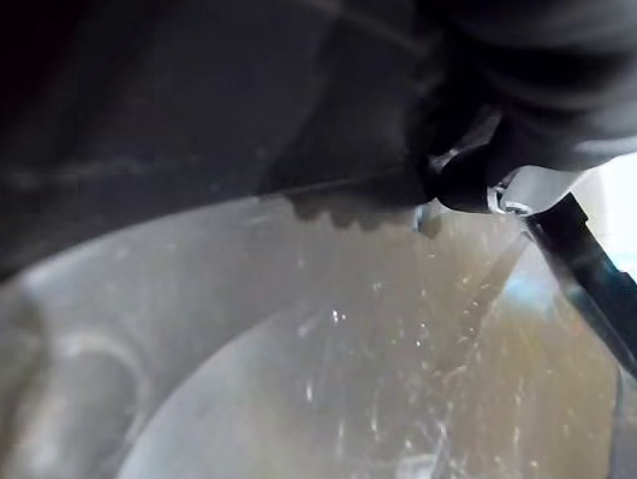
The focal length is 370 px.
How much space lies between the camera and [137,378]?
0.199ft

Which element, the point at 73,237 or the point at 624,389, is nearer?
the point at 73,237

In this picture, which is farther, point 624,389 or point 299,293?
point 624,389

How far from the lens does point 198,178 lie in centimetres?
7.1

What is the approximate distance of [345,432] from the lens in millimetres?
77

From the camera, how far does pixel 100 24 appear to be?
5.3 centimetres

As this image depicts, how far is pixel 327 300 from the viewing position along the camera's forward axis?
84 millimetres

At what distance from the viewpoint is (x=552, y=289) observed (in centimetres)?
13.8

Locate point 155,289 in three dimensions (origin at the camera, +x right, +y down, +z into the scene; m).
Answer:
(-0.028, 0.009, 0.065)

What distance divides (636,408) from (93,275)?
0.599ft

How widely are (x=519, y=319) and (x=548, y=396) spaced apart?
25 mm

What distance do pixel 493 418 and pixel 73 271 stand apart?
0.106 metres

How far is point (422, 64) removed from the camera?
0.082 meters

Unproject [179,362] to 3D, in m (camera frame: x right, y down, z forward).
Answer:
(-0.024, 0.021, 0.064)

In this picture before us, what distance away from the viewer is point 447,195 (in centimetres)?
10.5

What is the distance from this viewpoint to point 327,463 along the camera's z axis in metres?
0.073

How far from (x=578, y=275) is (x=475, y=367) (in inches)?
3.19

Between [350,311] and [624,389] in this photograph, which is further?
[624,389]

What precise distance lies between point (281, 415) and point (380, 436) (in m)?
0.025

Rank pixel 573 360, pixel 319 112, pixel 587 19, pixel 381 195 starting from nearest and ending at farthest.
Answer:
pixel 587 19, pixel 319 112, pixel 381 195, pixel 573 360

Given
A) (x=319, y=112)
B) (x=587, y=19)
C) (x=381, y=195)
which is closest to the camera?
(x=587, y=19)

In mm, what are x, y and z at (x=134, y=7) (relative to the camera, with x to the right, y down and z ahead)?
(-26, -33, 55)

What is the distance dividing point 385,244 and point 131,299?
0.060m
